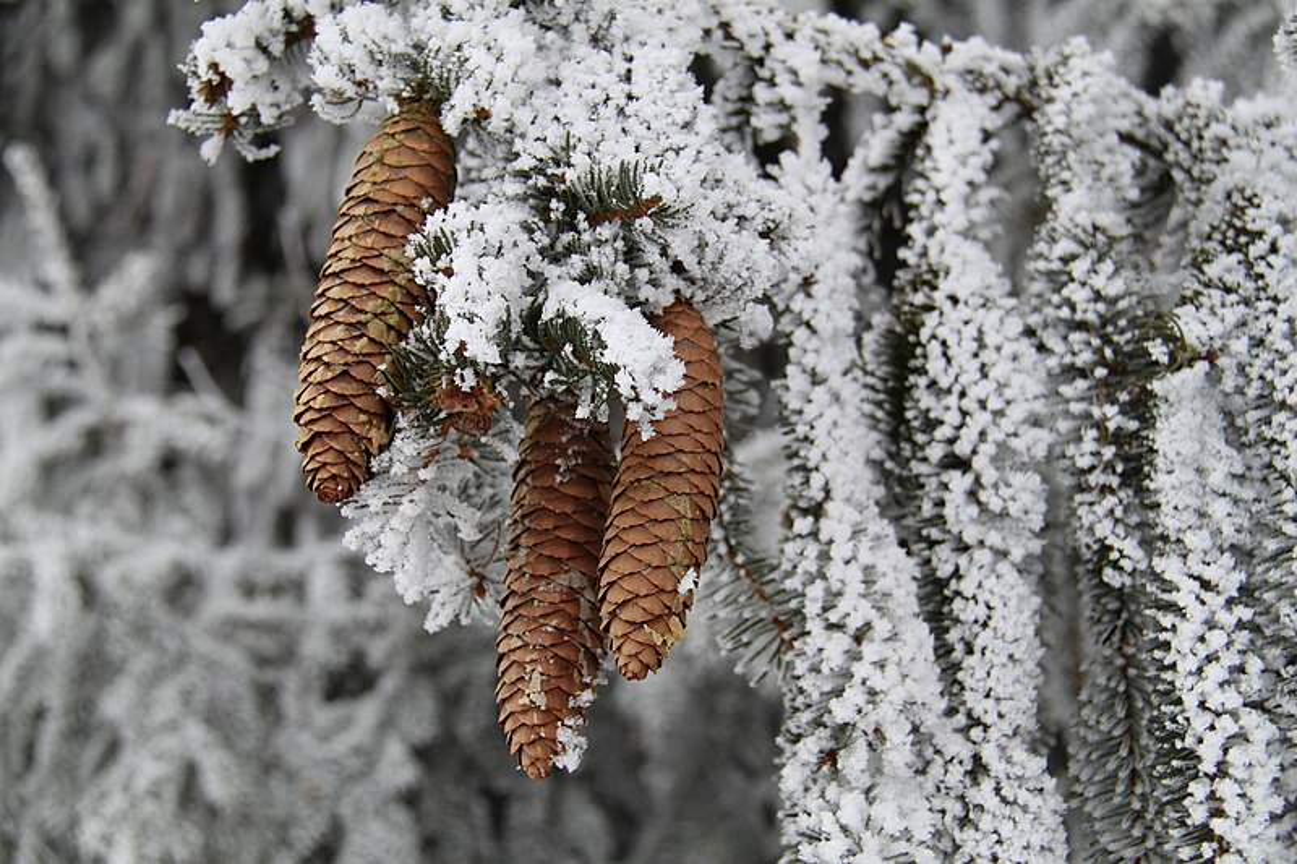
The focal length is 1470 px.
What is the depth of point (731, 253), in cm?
45.8
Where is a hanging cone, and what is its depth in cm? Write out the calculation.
Pixel: (368, 300)
Opposite edges: (320, 498), (417, 102)
Apparent span = √((417 − 320)² + (498 − 102)²) = 408 px
Real span ≈ 12.5 cm
Depth = focal length × real span ÷ apparent span = 1470 × 12.5 ÷ 408 = 45.0 cm
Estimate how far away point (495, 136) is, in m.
0.464
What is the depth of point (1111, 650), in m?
0.513
